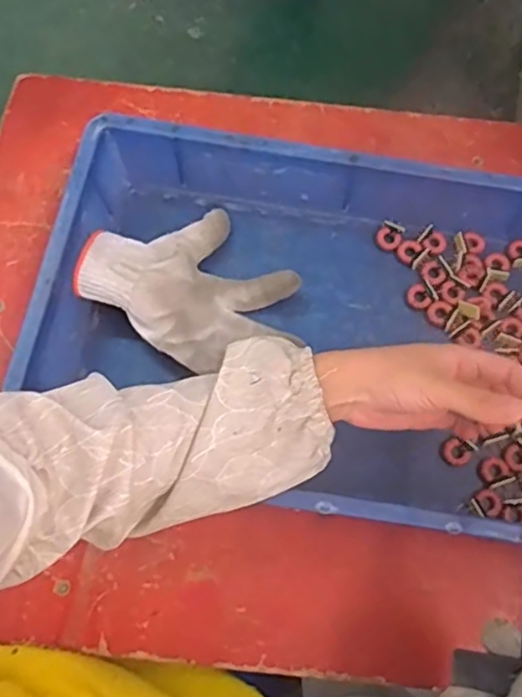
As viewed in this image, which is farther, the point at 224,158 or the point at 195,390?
the point at 224,158

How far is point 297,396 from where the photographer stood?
0.41 metres

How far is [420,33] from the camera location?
156.4 cm

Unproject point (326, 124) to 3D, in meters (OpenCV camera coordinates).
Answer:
(0.066, -0.218, 0.637)

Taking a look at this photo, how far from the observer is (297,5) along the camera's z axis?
1603 millimetres

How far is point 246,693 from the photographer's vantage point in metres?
0.47

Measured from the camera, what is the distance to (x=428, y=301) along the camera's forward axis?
1.825ft

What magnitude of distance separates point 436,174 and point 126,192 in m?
0.28

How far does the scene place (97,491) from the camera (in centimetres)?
38.8

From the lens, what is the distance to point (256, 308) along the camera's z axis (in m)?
0.56

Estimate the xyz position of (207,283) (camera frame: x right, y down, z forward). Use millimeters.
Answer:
(-44, -54, 560)

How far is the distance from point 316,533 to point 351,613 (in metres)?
0.06

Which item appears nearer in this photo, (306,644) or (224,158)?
(306,644)

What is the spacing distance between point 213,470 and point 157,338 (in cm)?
14.1

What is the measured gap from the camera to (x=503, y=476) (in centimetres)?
50.0

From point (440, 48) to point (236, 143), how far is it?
1.20m

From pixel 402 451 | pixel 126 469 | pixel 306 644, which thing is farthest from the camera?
pixel 402 451

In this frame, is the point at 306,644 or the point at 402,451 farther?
the point at 402,451

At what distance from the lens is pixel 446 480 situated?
51.2 centimetres

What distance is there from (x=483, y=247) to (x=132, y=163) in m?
0.32

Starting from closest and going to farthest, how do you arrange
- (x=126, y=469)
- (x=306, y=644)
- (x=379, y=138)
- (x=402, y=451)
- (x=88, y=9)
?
(x=126, y=469), (x=306, y=644), (x=402, y=451), (x=379, y=138), (x=88, y=9)

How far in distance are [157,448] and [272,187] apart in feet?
0.92

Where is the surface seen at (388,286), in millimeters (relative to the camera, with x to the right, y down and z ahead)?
(114, -55, 570)
